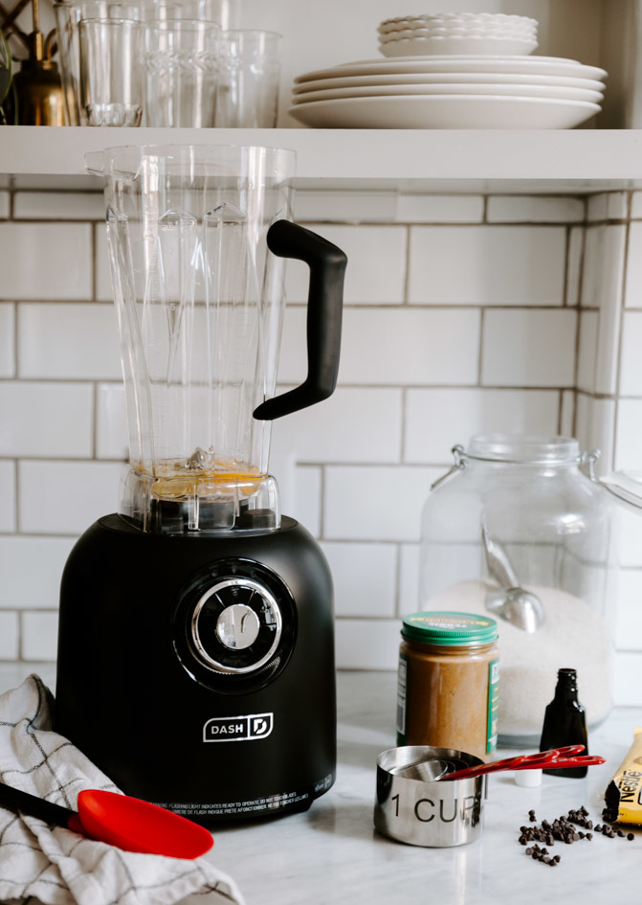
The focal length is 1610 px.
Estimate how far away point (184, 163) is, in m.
1.13
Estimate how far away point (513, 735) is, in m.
1.31
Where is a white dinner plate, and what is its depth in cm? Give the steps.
Pixel: (453, 90)
Opposite edges: (296, 96), (600, 93)
Apparent span = sqrt((600 - 296)^2 + (96 - 93)^2) = 304 px
Real span: about 23.5 cm
Depth = focal length * real span / apparent span = 1610 * 23.5 / 304 = 124.5 cm
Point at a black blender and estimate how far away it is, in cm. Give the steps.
Pixel: (204, 499)
Opposite edges: (199, 820), (209, 149)
Apparent span = sqrt((209 - 199)^2 + (820 - 149)^2) = 671 px
Real span: about 47.2 cm
Depth = focal length * real span / apparent span = 1610 * 47.2 / 671 = 113.3 cm
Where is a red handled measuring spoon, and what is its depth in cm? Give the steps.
Pixel: (531, 762)
Opposite edges: (439, 778), (604, 758)
Apparent span = sqrt((604 - 439)^2 + (778 - 758)^2) = 166 px
Real span: about 11.9 cm
Depth = focal length * real span / apparent span = 1610 * 11.9 / 166 = 115.4 cm
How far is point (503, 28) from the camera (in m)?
1.26
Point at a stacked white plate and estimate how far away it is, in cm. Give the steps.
Pixel: (451, 94)
Opposite edges: (293, 97), (603, 88)
Apparent span = sqrt((603 - 293)^2 + (97 - 88)^2) = 310 px
Real span: about 24.0 cm
Depth = focal length * real span / apparent span = 1610 * 24.0 / 310 = 124.6 cm
